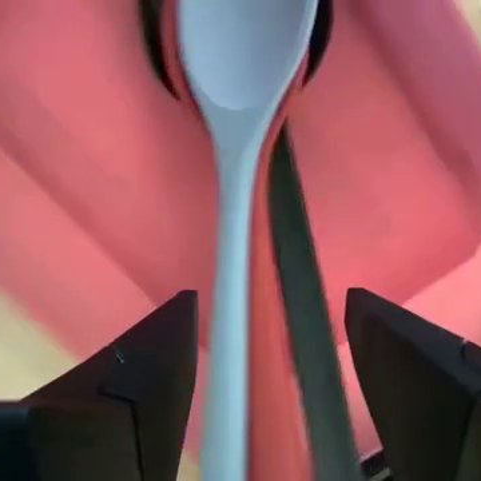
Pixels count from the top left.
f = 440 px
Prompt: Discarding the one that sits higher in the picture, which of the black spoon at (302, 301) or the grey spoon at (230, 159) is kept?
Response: the black spoon

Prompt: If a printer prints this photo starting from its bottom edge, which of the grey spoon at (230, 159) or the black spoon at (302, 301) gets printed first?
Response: the black spoon

